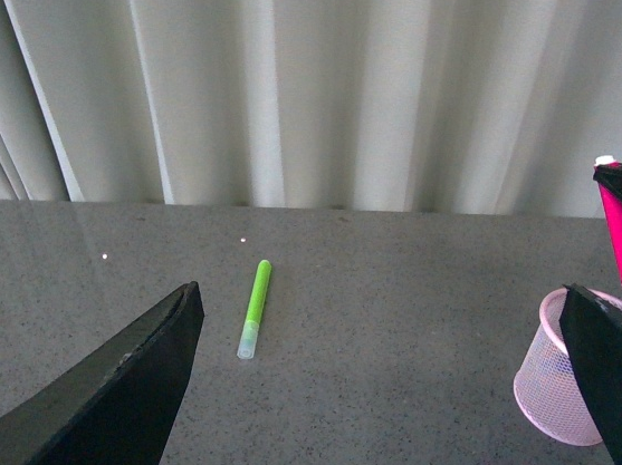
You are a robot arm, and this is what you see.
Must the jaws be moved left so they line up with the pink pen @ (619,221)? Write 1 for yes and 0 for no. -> 0
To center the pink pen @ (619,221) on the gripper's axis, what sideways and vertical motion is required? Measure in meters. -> 0.175 to the right, then 0.082 down
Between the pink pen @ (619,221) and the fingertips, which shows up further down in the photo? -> the fingertips
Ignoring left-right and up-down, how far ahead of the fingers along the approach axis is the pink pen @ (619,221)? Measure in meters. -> 0.166
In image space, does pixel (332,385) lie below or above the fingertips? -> below
